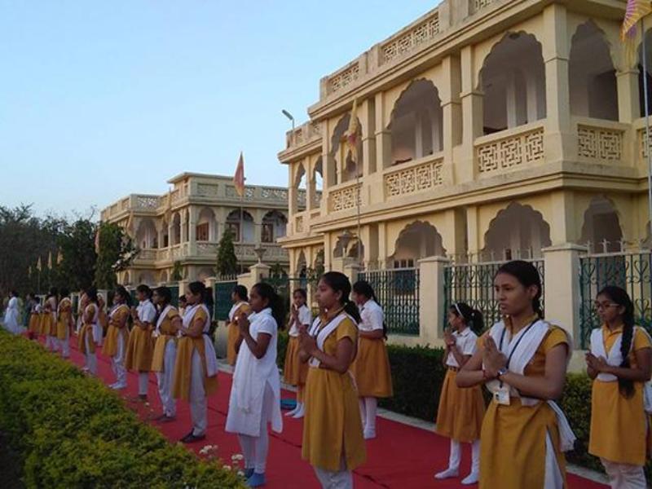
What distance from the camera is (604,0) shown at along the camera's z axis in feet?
37.9

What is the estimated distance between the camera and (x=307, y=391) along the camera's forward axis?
15.5ft

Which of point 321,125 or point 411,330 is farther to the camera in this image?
point 321,125

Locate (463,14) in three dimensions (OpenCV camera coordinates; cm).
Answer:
(276, -462, 1315)

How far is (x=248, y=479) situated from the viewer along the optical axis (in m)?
5.84

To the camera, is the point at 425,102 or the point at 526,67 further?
the point at 425,102

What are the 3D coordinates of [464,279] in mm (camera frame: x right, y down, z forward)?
(2111, 539, 9945)

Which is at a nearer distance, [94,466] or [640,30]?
[94,466]

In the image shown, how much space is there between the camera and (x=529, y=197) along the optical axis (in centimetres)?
1187

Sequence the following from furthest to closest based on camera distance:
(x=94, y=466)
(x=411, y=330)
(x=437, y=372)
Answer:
(x=411, y=330) → (x=437, y=372) → (x=94, y=466)

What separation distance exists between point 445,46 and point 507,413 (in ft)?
37.7

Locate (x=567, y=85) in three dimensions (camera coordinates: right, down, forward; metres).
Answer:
(4.22, -2.79, 11.45)

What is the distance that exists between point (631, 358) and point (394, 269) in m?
6.86

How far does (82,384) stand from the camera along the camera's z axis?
6.67m

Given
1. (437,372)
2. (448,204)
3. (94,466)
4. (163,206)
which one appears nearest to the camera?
(94,466)

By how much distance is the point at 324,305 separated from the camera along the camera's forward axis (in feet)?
15.3

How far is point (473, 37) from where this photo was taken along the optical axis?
12875 mm

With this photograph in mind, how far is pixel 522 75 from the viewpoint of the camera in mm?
14953

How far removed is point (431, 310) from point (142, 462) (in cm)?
693

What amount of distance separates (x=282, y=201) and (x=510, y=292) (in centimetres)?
3477

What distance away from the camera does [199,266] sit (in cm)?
3622

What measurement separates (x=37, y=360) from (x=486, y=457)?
22.9 feet

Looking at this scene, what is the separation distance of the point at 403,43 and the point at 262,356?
11.3 metres
